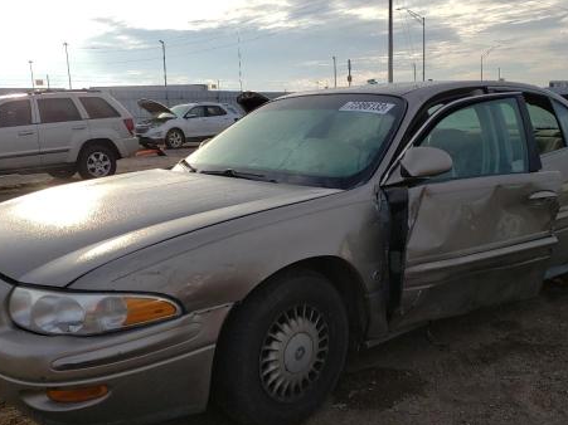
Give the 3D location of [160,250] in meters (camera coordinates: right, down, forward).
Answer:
(-0.48, 0.15, 2.46)

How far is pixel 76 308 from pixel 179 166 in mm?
1906

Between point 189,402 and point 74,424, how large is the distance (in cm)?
44

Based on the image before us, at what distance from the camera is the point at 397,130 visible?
335 cm

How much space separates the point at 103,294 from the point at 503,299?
8.05 ft

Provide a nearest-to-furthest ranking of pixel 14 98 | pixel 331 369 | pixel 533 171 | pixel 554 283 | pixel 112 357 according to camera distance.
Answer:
pixel 112 357
pixel 331 369
pixel 533 171
pixel 554 283
pixel 14 98

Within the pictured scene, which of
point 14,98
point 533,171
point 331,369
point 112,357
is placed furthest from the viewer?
point 14,98

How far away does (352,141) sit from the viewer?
342 cm

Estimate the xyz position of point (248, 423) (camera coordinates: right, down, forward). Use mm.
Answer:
(-156, 938, 2754)

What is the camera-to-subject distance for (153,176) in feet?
12.7

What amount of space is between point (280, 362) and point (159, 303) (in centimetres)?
70

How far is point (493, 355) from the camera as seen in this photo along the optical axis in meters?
3.70

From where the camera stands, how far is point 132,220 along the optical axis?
2.79 meters

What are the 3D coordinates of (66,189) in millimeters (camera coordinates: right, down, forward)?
(-1273, -135, 3707)

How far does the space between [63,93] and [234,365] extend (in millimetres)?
10553

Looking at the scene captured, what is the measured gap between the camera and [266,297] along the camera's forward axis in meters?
2.68

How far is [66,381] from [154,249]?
58cm

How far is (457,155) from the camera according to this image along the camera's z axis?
138 inches

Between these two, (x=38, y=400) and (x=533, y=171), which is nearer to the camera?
(x=38, y=400)

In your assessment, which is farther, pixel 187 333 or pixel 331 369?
pixel 331 369

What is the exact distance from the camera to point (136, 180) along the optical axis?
12.5ft

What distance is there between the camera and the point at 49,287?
234 centimetres

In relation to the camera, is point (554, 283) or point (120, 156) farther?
point (120, 156)
